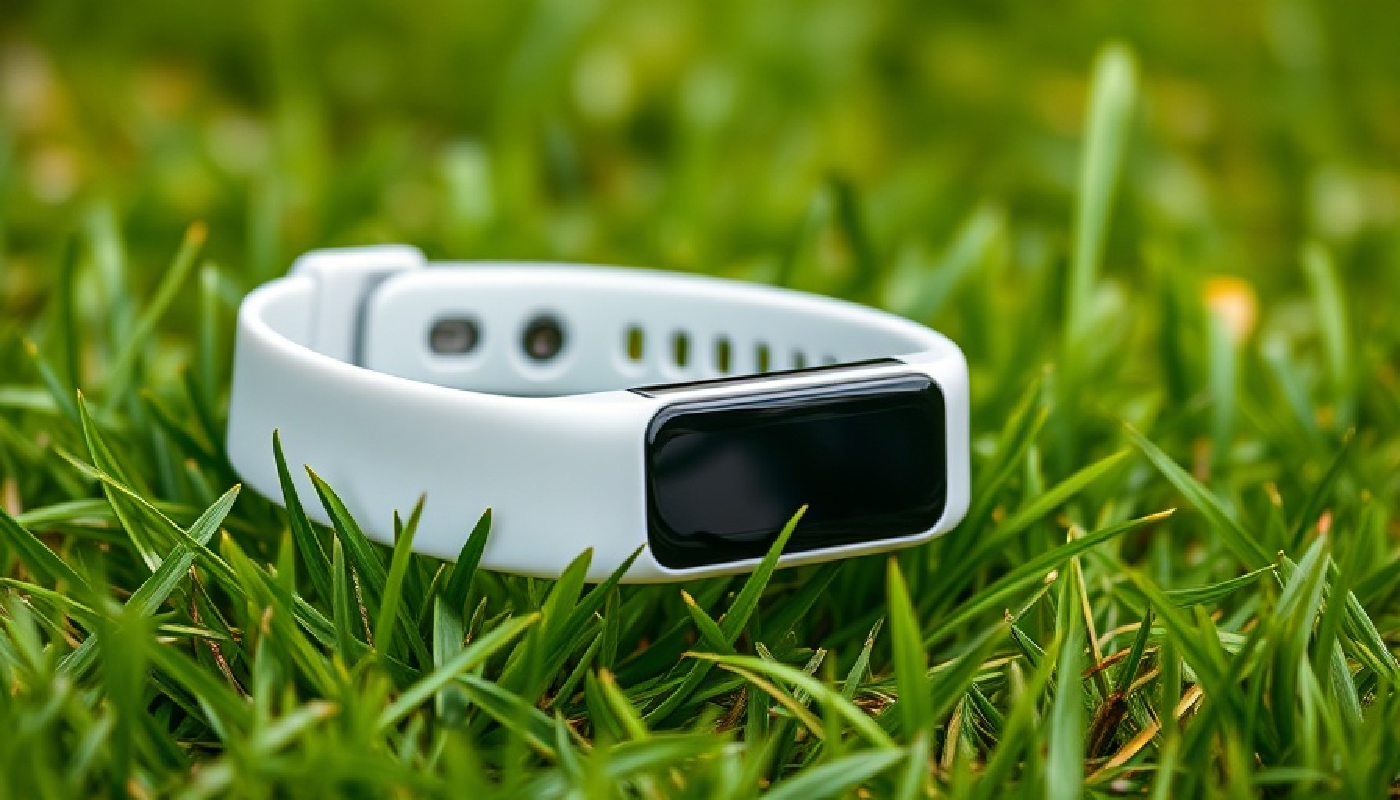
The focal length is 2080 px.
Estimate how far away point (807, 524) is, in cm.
17.6
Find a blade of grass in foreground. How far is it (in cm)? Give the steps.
Pixel: (1030, 575)
Endpoints: (924, 641), (1174, 510)
Size in the image = sqrt((1174 - 924)**2 + (641 - 510)**2) = 282 px
Actual size ~ 2.5 cm
Distance from the camera = focal length * actual size / size in the image = 2080 * 2.5 / 282 = 18.4 cm
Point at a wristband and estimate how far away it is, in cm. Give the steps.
Pixel: (597, 414)
Endpoints: (235, 377), (966, 452)
Size in the image = sqrt((966 - 235)**2 + (452 - 377)**2) = 735 px
Actual size ~ 6.3 cm
Distance from the camera = focal length * actual size / size in the image = 2080 * 6.3 / 735 = 17.8 cm
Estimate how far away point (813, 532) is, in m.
0.176
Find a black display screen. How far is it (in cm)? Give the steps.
Pixel: (794, 469)
Endpoints: (647, 497), (944, 441)
Size in the image = sqrt((944 - 647)**2 + (497 - 441)**2) = 302 px
Actual size ~ 2.5 cm
Distance from the camera = focal length * actual size / size in the image = 2080 * 2.5 / 302 = 17.2 cm
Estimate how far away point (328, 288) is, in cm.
22.1
